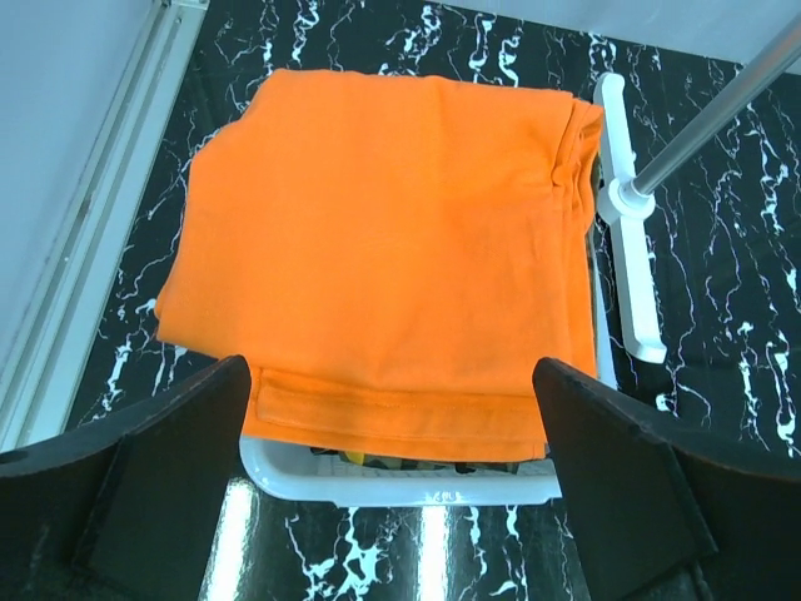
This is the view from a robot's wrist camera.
Query: Check this for me: is the orange trousers seen at (388, 237) narrower than 0.1m?
[A] Yes [B] No
Result: B
Query: If someone slid the basket seen at (412, 491) over to the orange trousers seen at (388, 237), would it travel up or down in the frame?
[A] down [B] up
Result: B
